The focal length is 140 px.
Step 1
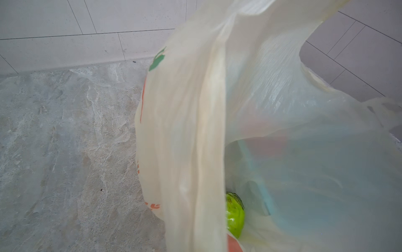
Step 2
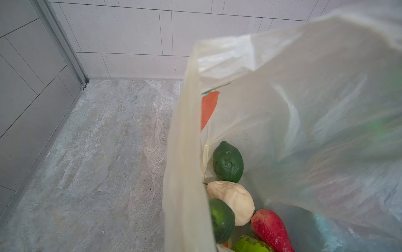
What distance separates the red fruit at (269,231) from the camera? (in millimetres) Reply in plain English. The red fruit at (269,231) has a depth from the camera of 181 mm.
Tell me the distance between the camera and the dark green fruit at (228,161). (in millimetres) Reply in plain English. The dark green fruit at (228,161) appears at a camera distance of 246 mm.
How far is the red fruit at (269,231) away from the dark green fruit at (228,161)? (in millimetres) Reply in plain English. The Euclidean distance from the red fruit at (269,231) to the dark green fruit at (228,161) measures 103 mm.
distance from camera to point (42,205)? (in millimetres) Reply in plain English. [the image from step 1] Measured from the camera, point (42,205) is 239 mm away.
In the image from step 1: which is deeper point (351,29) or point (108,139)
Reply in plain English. Of point (351,29) and point (108,139), the one sitting further away is point (351,29).
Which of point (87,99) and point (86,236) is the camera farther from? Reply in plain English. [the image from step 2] From the camera's viewpoint, the farther of point (87,99) and point (86,236) is point (87,99).
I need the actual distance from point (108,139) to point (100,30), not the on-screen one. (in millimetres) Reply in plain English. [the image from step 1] Measured in 3D, the distance from point (108,139) to point (100,30) is 342 mm.
